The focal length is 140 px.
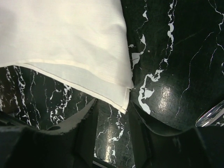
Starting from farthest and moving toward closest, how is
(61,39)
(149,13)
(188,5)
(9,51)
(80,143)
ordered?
1. (9,51)
2. (61,39)
3. (149,13)
4. (188,5)
5. (80,143)

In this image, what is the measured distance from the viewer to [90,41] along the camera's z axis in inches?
9.22

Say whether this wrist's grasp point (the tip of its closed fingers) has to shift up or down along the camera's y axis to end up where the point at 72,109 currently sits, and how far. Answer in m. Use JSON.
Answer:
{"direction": "down", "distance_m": 0.036}

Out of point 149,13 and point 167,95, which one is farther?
point 167,95

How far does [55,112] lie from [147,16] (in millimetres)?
296

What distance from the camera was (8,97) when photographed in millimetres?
414

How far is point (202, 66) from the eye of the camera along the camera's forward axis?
0.185m

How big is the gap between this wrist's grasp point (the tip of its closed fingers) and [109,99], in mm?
108

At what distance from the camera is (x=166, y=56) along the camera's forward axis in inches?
7.84

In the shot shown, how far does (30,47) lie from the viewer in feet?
0.994

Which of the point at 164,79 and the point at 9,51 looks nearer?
the point at 164,79

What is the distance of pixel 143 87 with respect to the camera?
22.8 cm

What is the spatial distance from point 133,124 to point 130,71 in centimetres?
12.6

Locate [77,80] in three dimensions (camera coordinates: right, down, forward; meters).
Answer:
(-0.074, -0.009, 0.282)

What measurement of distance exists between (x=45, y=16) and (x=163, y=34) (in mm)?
225

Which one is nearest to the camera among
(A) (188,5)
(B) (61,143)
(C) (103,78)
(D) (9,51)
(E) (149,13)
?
(B) (61,143)

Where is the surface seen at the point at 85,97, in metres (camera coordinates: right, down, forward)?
(-0.059, 0.025, 0.287)

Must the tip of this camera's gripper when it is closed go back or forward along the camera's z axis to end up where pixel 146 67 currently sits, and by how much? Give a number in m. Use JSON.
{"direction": "forward", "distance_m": 0.067}

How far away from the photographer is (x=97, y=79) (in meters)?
0.260

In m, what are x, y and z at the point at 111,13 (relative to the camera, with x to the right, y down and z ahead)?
(-0.003, -0.107, 0.203)

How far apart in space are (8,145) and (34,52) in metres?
0.322

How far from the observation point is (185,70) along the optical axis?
0.194 m

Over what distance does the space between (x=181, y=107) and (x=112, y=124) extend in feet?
0.443

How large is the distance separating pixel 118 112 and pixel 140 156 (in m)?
0.185

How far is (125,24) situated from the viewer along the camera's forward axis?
0.674 ft

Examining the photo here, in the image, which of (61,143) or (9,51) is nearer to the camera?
(61,143)

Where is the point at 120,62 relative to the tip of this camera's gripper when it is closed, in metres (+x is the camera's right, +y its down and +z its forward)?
(0.013, -0.056, 0.068)
